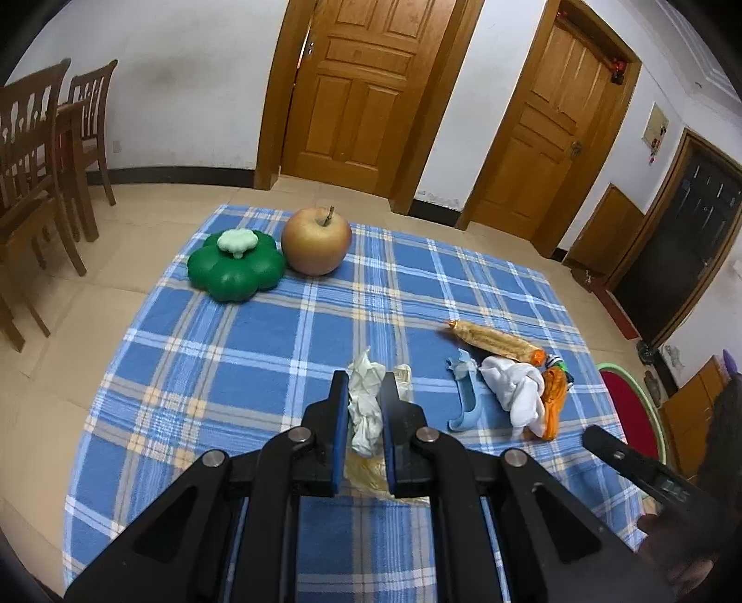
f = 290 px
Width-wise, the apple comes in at 0.067 m.
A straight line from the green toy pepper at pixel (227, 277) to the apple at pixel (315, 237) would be 0.086 m long.
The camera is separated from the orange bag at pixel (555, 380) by 0.207 m.
